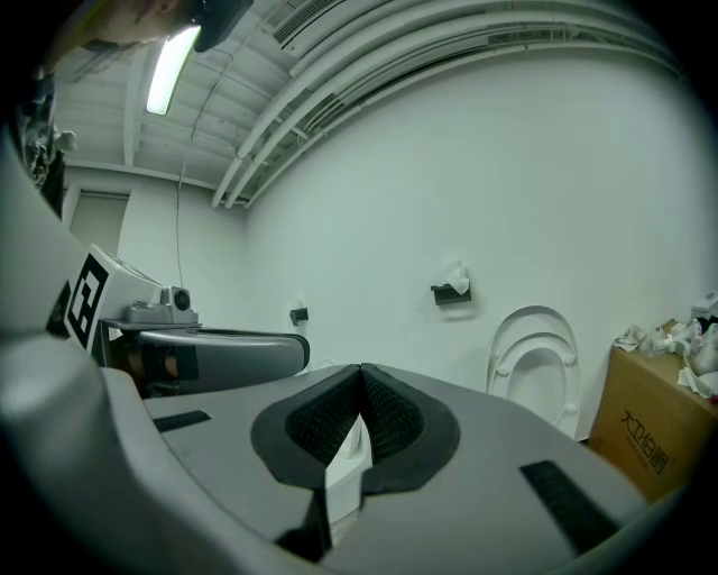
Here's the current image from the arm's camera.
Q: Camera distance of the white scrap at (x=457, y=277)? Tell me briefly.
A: Depth: 67.4 cm.
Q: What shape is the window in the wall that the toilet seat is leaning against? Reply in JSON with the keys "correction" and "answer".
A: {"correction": "No window is visible in that wall; it is a plain pale wall with small dark holders mounted on it.", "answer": null}
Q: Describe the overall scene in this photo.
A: A wide-angle view shows a room with pale walls and exposed pipes running along the ceiling, lit by a long bright light. A grey gripper with black pads fills the foreground, and another grey device with a black-and-white marker is at the left. Against the far wall is a white toilet seat, with a brown box topped by crumpled white items to its right.
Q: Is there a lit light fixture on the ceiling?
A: Yes, a long bright one.
